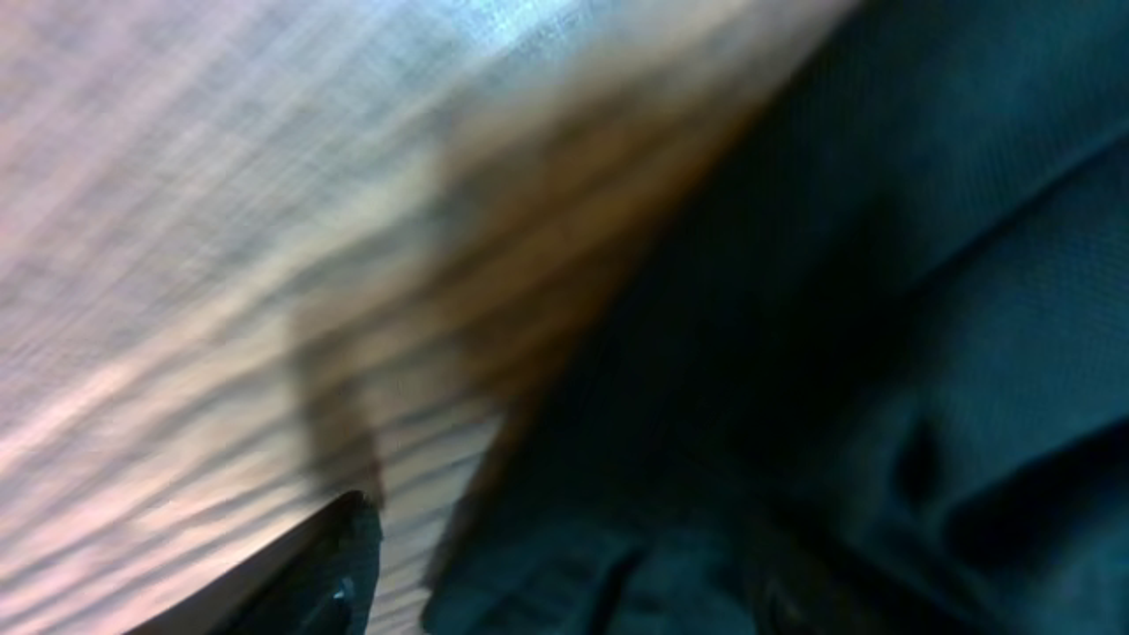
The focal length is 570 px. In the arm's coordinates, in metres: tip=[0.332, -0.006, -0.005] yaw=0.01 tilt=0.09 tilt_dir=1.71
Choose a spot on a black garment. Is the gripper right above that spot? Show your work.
Black garment: pixel (821, 459)
Going straight down, the gripper lands at: (558, 525)
Error right in the picture: about 0.040 m
Error up in the picture: about 0.016 m
Picture right, in the arm's axes = (cos(yaw), sin(yaw)) = (cos(0.01), sin(0.01)) = (1.000, 0.010)
Picture up, in the arm's axes = (-sin(yaw), cos(yaw)) = (-0.010, 1.000)
Move = error right * picture right + error up * picture up = 0.040 * (1.000, 0.010) + 0.016 * (-0.010, 1.000) = (0.040, 0.016) m
New position = tip + move = (0.332, -0.006) + (0.040, 0.016) = (0.372, 0.010) m
Distance to move = sqrt(0.040^2 + 0.016^2) = 0.043 m
Lined up (within 0.02 m)? 0.043 >= 0.02, so no
